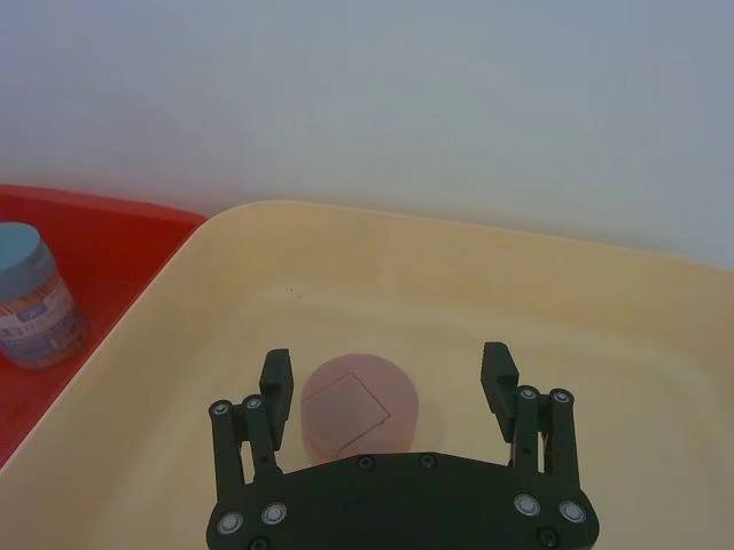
From where the picture was taken, the cream tub @ 574,311 is about 12 in away.
Along the camera's viewing axis, the spot at pixel 112,152 is 14 in out.
Looking through the camera, the spot at pixel 676,431 is about 11 in away.
The spot at pixel 716,518 sits 9 in from the camera.
The segment joining the cream tub @ 574,311 and the spot at pixel 676,431 has a length of 4 in.
